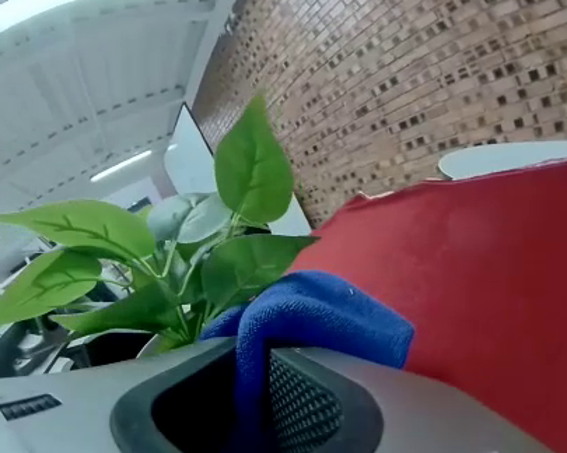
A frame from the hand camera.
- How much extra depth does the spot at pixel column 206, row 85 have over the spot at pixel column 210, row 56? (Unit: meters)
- approximately 0.39 m
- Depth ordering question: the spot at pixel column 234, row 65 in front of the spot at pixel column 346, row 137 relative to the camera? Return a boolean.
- false
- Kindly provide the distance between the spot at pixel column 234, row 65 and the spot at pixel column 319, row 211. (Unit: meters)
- approximately 1.89 m
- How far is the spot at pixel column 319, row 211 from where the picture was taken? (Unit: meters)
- approximately 2.26 m
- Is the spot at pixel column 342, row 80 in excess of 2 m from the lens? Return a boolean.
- false
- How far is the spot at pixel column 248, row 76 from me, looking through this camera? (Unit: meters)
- approximately 1.95 m
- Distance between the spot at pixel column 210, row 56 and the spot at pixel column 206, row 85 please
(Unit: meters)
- approximately 0.46 m
